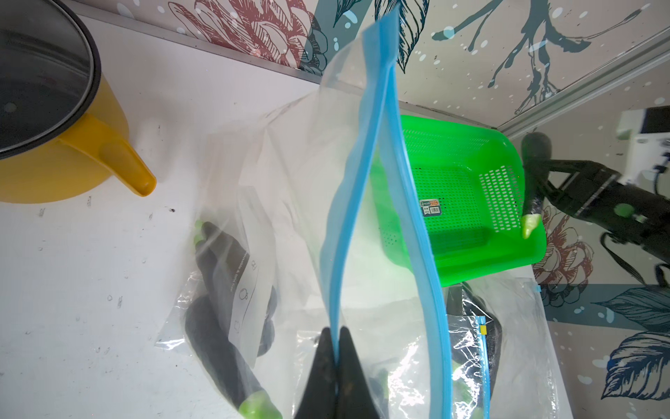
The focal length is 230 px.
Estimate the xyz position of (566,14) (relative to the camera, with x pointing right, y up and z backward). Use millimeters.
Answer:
(426, 326, -429)

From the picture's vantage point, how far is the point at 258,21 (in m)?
0.40

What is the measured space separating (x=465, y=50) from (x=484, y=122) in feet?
0.98

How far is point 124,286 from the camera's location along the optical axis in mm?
270

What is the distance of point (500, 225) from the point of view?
0.54 metres

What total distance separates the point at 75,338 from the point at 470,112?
864 mm

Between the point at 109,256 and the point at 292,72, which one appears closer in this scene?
the point at 109,256

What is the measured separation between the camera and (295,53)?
462 mm

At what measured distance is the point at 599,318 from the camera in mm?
525

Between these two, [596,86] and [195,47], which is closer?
[195,47]

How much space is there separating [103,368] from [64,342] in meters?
0.04

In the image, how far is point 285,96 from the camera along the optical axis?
43.2 cm

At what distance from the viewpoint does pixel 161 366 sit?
0.27 metres

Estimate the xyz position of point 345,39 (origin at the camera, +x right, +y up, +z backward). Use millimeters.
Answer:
(24, 292, -445)

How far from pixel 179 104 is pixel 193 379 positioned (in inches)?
13.61

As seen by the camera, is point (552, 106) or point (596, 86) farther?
point (552, 106)

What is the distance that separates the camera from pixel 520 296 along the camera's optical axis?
0.50 meters

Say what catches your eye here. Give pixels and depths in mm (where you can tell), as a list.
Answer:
- clear zip-top bag [362, 182]
- yellow pot [54, 145]: 190 mm
